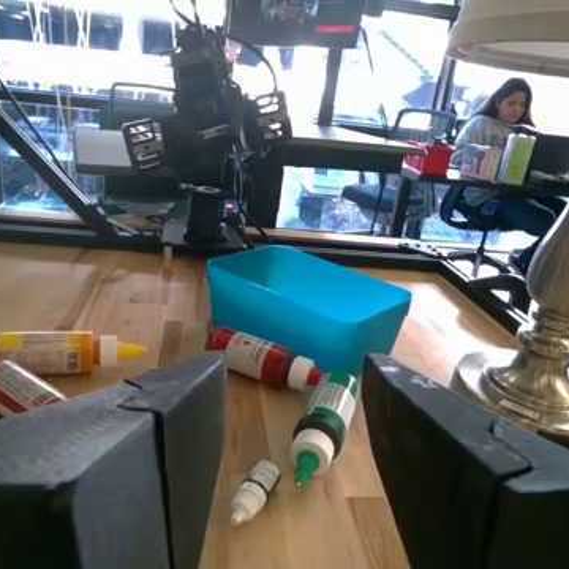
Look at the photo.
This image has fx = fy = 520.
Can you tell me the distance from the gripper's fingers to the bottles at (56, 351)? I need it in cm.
35.7 centimeters

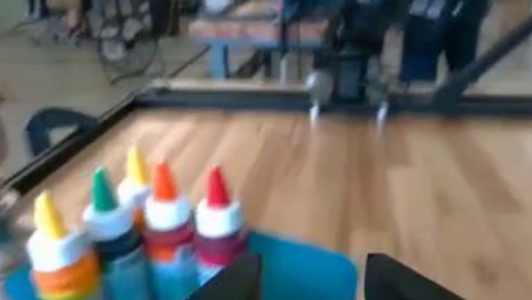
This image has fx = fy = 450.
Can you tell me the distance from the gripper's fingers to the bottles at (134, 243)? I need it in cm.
20.5 centimeters

